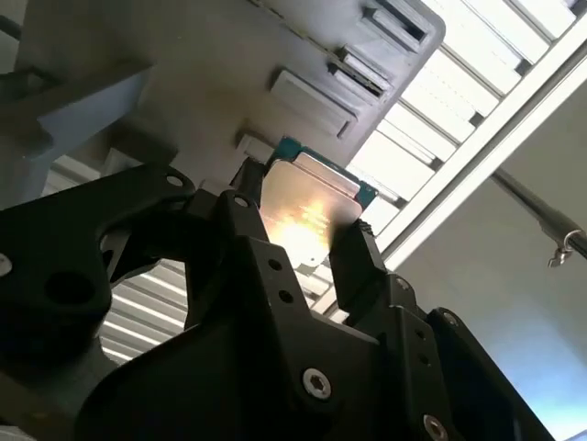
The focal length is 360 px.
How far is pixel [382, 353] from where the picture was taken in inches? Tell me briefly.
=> That's 3.4 inches.
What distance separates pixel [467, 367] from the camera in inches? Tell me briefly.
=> Maybe 3.8 inches.
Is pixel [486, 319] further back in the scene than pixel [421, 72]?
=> Yes.
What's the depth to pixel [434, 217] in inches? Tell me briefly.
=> It's 11.5 inches away.
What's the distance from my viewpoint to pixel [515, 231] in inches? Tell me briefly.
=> Close to 51.2 inches.
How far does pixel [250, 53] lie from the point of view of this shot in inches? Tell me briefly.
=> Roughly 8.8 inches from the viewpoint.
